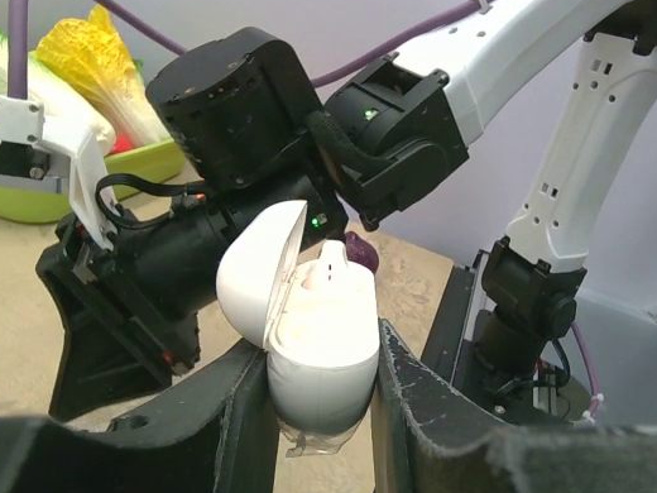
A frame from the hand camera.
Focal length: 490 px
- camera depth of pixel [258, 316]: 10.4 centimetres.
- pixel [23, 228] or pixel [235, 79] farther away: Pixel [23, 228].
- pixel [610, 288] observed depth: 73.4 centimetres.
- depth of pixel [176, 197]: 26.6 centimetres.
